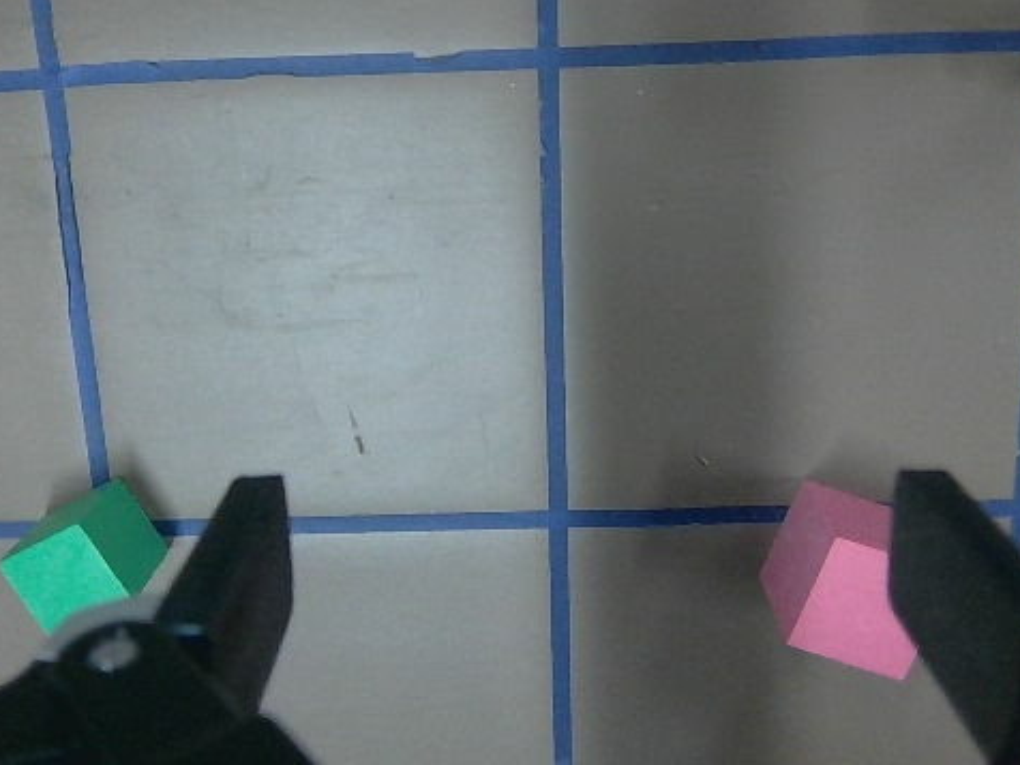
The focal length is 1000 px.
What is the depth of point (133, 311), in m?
0.505
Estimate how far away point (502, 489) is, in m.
0.522
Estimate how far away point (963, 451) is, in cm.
51.2
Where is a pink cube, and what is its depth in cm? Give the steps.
Location: (826, 577)
Edge pixels: (825, 654), (875, 504)
Apparent size = sqrt((875 - 825)^2 + (654 - 504)^2) = 158 px
True size: about 7.7 cm
Distance = focal length * true size / apparent size = 1000 * 7.7 / 158 = 48.7 cm
